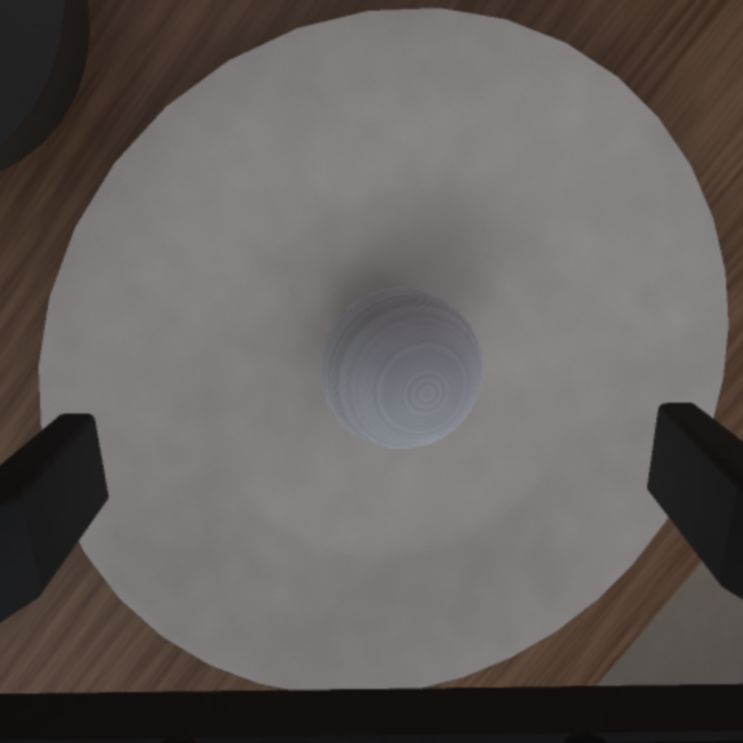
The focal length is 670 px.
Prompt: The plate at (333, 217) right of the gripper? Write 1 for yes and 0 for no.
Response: 0

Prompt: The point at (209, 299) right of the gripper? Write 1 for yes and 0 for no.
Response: 0

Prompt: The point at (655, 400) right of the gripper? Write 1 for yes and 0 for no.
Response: 1

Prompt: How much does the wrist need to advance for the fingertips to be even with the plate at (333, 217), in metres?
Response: Approximately 0.132 m.

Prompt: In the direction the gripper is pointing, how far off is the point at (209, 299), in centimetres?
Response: 11.6 cm.

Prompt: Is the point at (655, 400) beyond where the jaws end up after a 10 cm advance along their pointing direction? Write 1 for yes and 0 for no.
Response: 1

